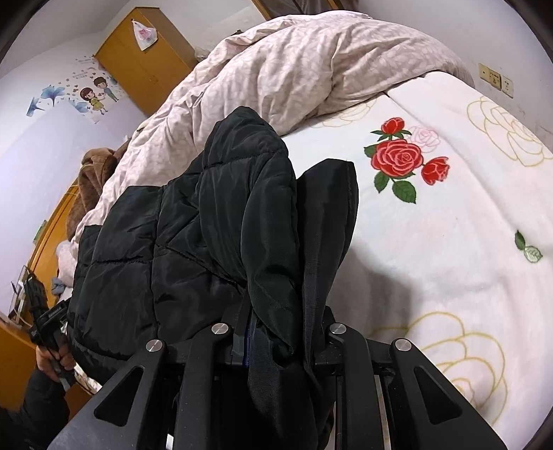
Input: How far back from the lens is the point at (284, 206)? In centimetres, please. Leave out the unit.
Output: 10.1
Input: how far between the spot at (295, 65) and the point at (403, 87)
In centimetres, please. Leave out the unit.
Output: 24.9
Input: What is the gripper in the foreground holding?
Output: a black quilted garment
Input: Identify whichever of the point at (306, 362) and the point at (454, 267) lies farther from the camera.
Output: point at (454, 267)
Input: Depth comparison between the point at (439, 294) and the spot at (295, 65): which is farther?
Output: spot at (295, 65)
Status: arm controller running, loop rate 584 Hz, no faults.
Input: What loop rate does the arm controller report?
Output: 584 Hz
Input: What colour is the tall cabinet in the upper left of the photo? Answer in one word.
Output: brown
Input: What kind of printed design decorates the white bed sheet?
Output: flowers
